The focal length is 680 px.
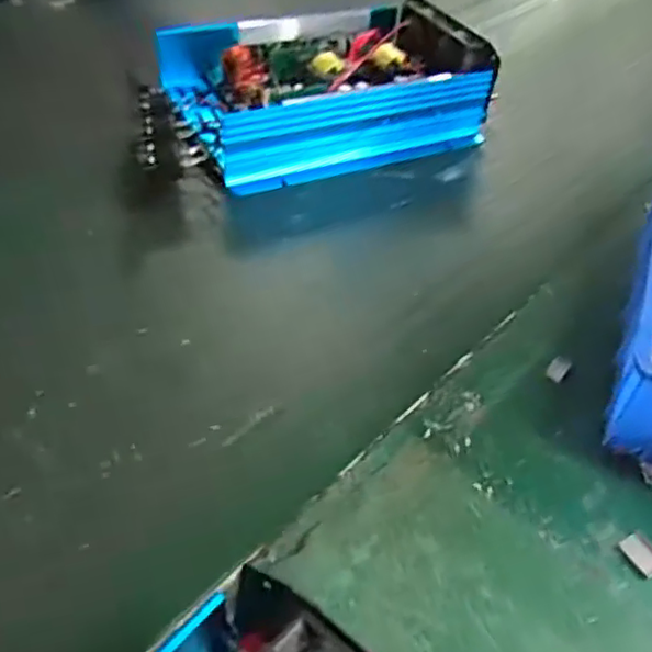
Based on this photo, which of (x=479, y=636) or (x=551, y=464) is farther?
(x=551, y=464)

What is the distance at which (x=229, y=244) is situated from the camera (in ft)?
2.008

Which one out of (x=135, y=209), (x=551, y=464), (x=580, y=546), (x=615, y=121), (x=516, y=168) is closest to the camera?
(x=580, y=546)

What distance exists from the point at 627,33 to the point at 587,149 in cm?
44.0

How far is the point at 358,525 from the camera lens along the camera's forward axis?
382mm

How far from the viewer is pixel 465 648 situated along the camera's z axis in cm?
33.9

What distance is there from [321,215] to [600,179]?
2280 mm

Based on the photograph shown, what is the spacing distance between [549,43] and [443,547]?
7.873ft

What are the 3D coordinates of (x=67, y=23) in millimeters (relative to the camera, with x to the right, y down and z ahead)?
(-355, -416, 976)

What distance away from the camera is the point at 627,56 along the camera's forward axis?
2.242m

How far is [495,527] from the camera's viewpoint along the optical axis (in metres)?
0.390

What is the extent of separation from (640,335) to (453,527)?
16.2 centimetres

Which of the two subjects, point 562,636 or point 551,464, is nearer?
point 562,636

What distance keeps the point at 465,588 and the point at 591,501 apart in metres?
0.105

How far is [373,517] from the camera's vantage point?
0.385m

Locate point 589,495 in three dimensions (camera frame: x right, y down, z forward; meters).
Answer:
(0.163, 0.105, 0.411)

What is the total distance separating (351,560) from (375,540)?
0.018m

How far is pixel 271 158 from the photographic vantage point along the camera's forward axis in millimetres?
637

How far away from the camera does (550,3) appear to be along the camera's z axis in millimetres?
2294

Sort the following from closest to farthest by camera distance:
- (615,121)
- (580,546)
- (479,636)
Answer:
(479,636) → (580,546) → (615,121)

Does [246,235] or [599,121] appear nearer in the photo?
[246,235]

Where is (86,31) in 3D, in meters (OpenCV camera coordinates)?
(-0.337, -0.414, 0.995)

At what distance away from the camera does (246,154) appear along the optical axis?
2.061 ft
